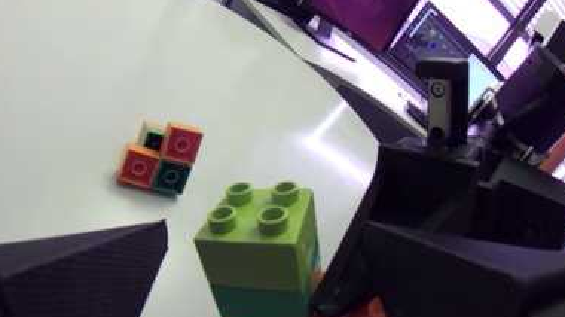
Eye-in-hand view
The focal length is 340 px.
Not the pixel distance, the real one: how far is the spot at column 0, row 76 from the spot at column 479, row 31 (meters)? Answer: ~2.774m.
Quick check: how far is the spot at column 176, row 282 from the spot at column 513, row 121 (meters)? Answer: ~0.274m.
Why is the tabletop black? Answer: The tabletop isn't black; it's white.
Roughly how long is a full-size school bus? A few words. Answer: About 12 metres
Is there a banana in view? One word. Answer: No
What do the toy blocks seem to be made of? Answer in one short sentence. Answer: They seem to be made of plastic.
Can you estimate how far the spot at column 61, row 221 is from the lime end brick @ column 260, row 229 (meters)? Answer: ~0.208m.
